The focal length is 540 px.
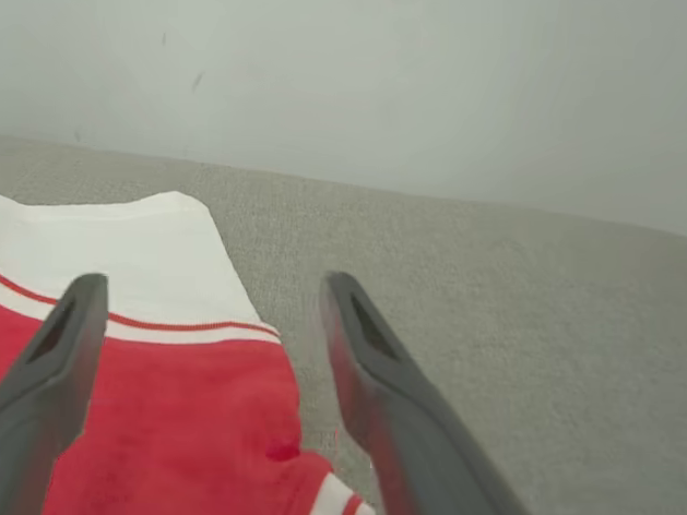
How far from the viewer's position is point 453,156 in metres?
0.53

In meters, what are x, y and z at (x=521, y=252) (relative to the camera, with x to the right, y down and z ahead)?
(0.099, -0.003, 0.333)

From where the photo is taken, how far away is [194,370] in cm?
18.4

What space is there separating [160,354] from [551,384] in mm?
158

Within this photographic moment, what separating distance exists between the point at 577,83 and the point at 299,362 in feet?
1.33

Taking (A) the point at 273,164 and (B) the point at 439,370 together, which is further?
(A) the point at 273,164

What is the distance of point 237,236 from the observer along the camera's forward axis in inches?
10.62

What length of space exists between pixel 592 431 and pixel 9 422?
216mm

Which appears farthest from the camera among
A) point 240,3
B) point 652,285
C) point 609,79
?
point 609,79

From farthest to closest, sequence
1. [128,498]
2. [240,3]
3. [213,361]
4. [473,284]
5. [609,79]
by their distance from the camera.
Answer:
1. [609,79]
2. [240,3]
3. [473,284]
4. [213,361]
5. [128,498]

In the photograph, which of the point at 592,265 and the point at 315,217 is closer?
the point at 315,217

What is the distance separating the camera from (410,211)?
0.35 m

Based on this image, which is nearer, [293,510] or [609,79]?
[293,510]

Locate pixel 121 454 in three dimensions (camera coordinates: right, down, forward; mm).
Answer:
(-67, 61, 156)

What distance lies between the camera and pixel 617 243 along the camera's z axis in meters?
0.38

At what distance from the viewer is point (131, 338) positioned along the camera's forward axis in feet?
0.62

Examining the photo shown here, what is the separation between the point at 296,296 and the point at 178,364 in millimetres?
71

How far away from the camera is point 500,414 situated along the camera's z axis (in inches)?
8.63

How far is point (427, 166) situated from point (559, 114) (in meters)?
0.12

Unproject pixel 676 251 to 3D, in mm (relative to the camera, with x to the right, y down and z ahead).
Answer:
(214, -5, 396)

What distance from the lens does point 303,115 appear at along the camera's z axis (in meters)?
0.49

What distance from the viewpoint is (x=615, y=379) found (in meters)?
0.26
